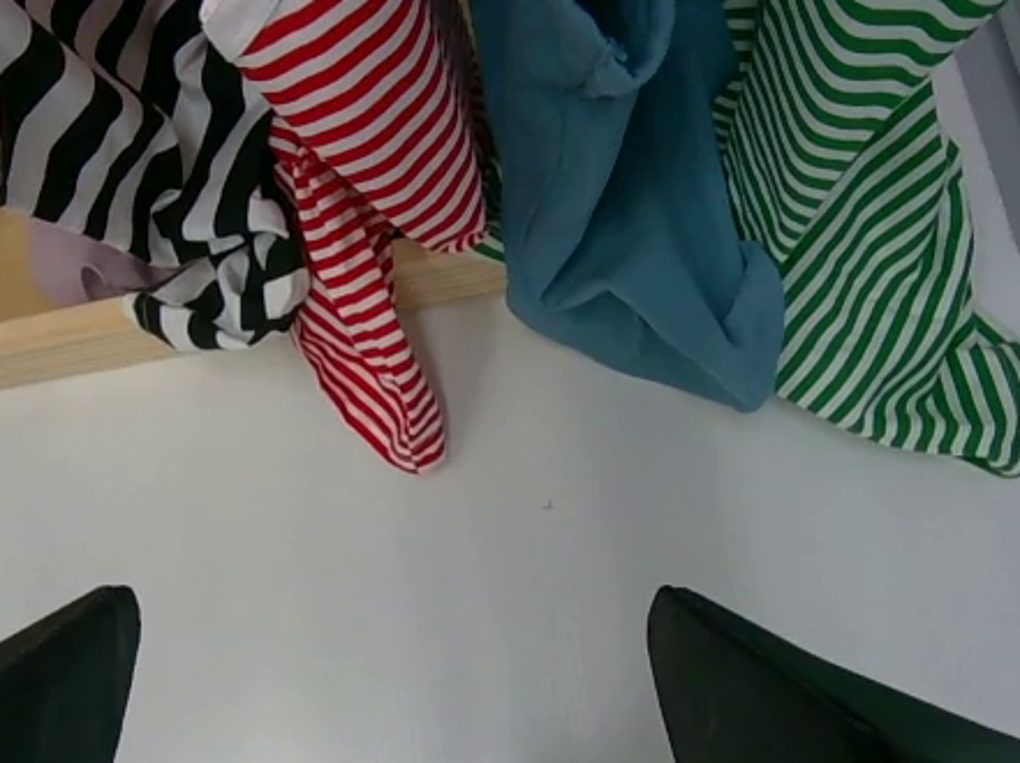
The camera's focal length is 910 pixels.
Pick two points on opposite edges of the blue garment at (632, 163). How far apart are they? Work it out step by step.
Actual span ≈ 8.9 cm
Edges: (505, 181), (718, 152)
Apparent span = √((718 − 505)² + (181 − 152)²) = 215 px
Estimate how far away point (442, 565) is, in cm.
45.8
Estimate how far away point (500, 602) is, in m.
0.45
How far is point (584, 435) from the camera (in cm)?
45.9
